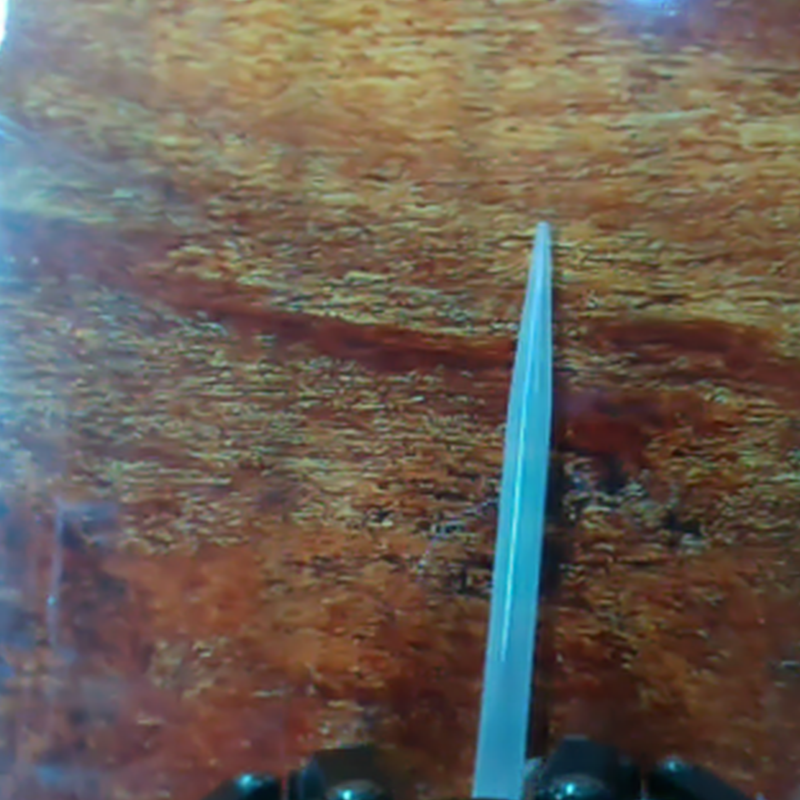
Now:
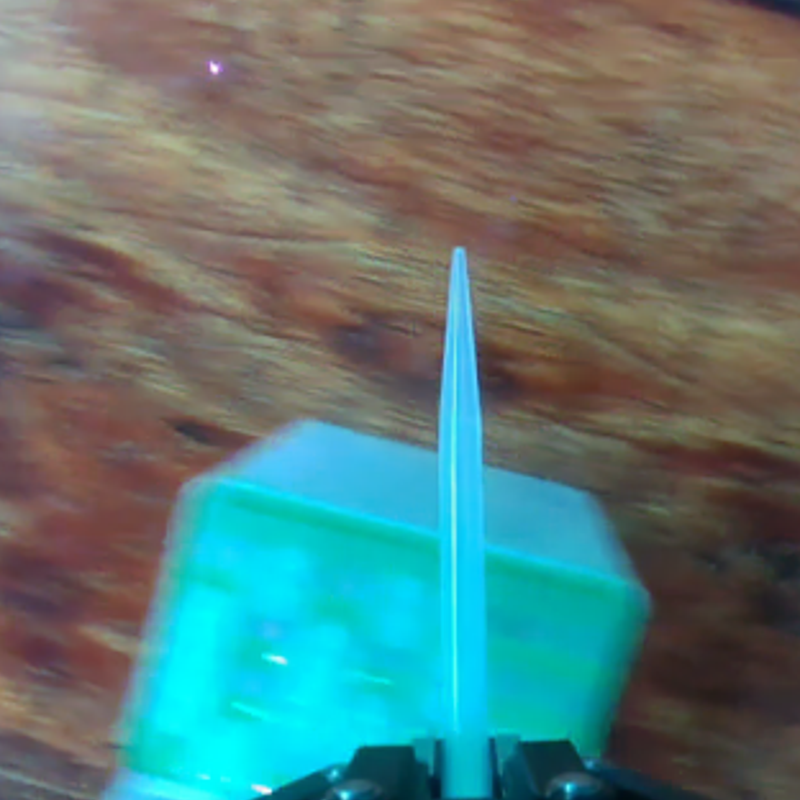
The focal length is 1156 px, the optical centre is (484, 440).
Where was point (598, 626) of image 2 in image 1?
out of view
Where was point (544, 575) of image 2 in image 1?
out of view
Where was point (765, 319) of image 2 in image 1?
out of view
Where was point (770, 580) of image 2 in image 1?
out of view
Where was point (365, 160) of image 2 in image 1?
out of view
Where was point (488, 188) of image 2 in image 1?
out of view
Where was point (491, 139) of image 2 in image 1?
out of view
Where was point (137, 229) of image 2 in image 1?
[757, 278]
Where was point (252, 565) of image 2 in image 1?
out of view
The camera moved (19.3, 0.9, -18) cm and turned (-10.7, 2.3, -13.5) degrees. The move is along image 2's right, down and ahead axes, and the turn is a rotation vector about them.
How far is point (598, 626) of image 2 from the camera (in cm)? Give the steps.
Match in image 1: out of view, so can't triangulate
Depth ≈ 32.1 cm
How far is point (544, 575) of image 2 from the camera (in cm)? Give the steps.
Match in image 1: out of view, so can't triangulate
Depth ≈ 31.9 cm
